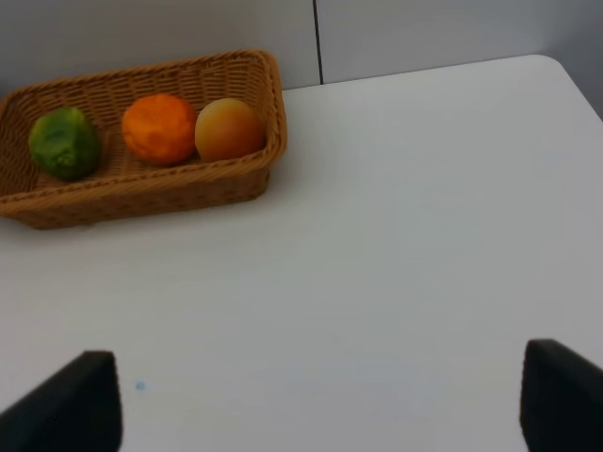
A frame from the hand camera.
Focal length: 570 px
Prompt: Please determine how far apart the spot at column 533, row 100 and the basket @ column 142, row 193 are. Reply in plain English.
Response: The direct distance between the spot at column 533, row 100 and the basket @ column 142, row 193 works out to 16.5 inches.

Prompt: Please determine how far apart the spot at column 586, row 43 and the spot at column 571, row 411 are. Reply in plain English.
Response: The direct distance between the spot at column 586, row 43 and the spot at column 571, row 411 works out to 26.7 inches.

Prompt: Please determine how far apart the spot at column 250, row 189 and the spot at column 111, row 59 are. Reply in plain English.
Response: The direct distance between the spot at column 250, row 189 and the spot at column 111, row 59 works out to 9.4 inches.

